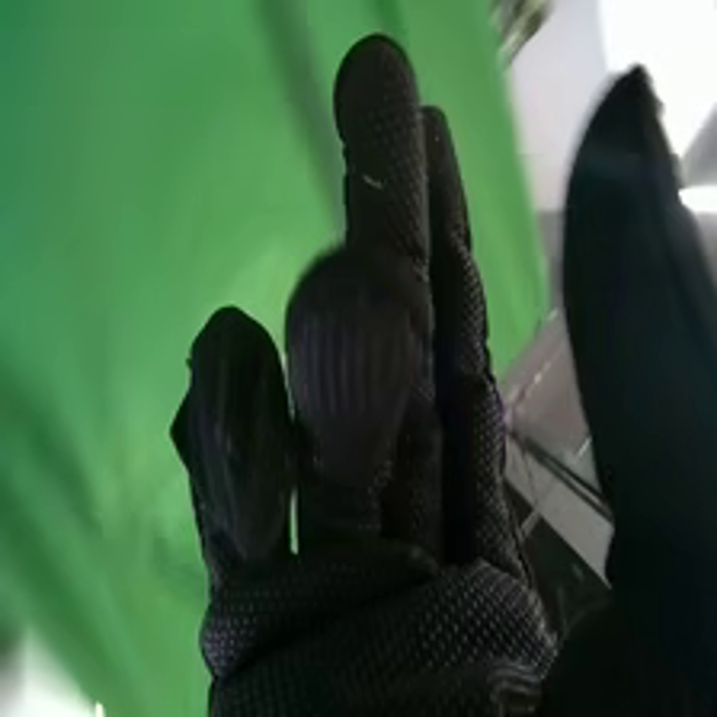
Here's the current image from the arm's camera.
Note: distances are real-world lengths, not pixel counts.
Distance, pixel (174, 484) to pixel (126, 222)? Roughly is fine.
My estimate is 19in.
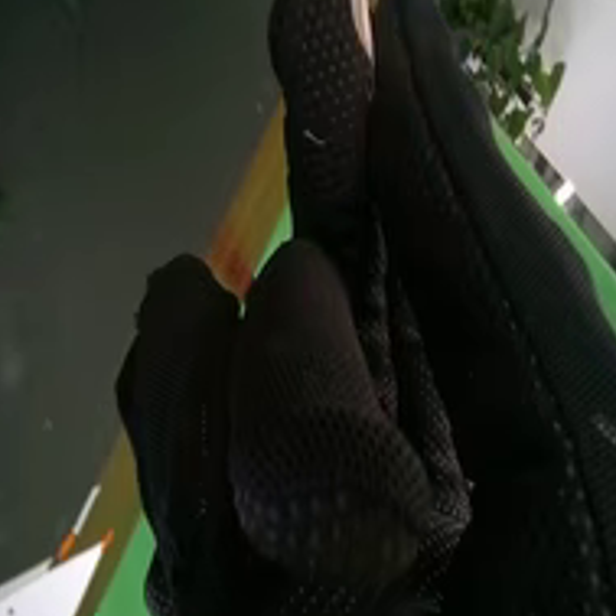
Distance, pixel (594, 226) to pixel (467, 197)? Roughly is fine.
My estimate is 170in.
